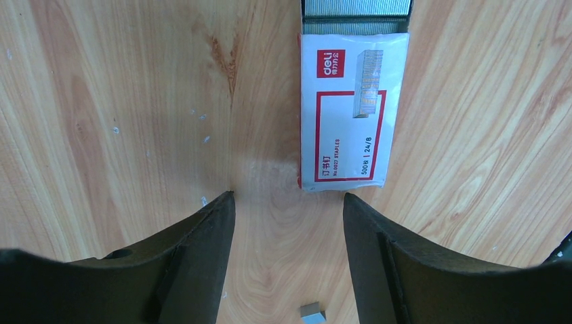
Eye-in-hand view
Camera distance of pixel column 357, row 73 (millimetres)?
107 mm or so.
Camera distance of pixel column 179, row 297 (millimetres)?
74 mm or so.
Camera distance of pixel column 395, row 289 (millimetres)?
77 mm or so.
